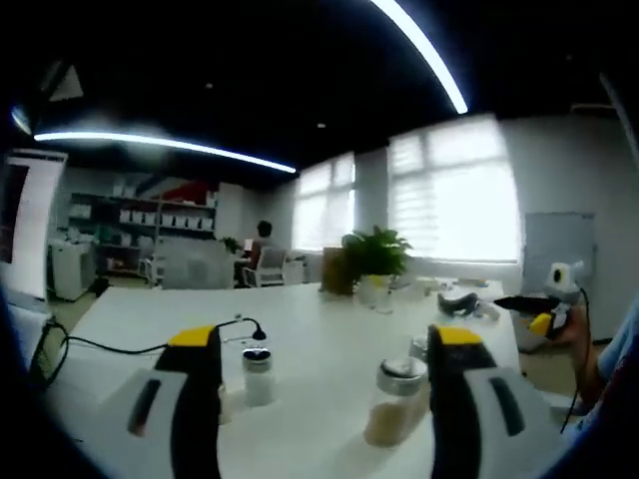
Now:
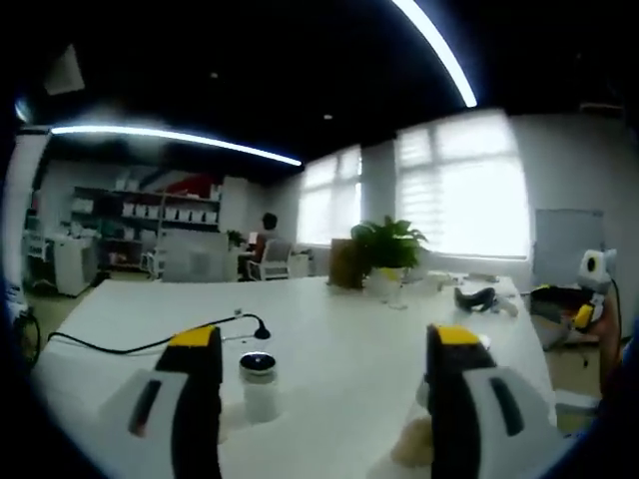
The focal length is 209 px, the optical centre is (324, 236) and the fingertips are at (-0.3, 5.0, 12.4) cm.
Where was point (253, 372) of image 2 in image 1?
[253, 362]
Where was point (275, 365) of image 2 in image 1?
[270, 357]
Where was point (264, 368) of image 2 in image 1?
[262, 358]
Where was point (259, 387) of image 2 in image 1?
[258, 376]
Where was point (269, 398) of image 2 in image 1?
[266, 388]
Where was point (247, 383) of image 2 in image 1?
[248, 373]
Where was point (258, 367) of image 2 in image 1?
[257, 358]
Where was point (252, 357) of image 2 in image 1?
[251, 352]
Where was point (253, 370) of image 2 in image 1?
[253, 360]
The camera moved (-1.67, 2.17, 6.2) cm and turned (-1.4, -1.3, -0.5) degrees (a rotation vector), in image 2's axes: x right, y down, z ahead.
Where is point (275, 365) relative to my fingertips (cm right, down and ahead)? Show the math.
Same point in image 1: (270, 357)
Lens distortion: too large to triangulate
Depth by eye ≈ 20.0 cm
Right of the camera ≈ -5.7 cm
Down from the camera ≈ 14.8 cm
Offset = (right, down, depth) - fingertips = (-5.7, 14.8, 20.0) - (-0.3, 5.0, 12.4) = (-5.4, 9.8, 7.6) cm
Would the fingertips close on that exact spot? no
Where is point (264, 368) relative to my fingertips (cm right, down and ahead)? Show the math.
Same point in image 1: (262, 358)
Lens distortion: too large to triangulate
Depth by eye ≈ 18.8 cm
Right of the camera ≈ -6.6 cm
Down from the camera ≈ 14.5 cm
Offset = (right, down, depth) - fingertips = (-6.6, 14.5, 18.8) - (-0.3, 5.0, 12.4) = (-6.3, 9.5, 6.4) cm
Would the fingertips close on that exact spot? no
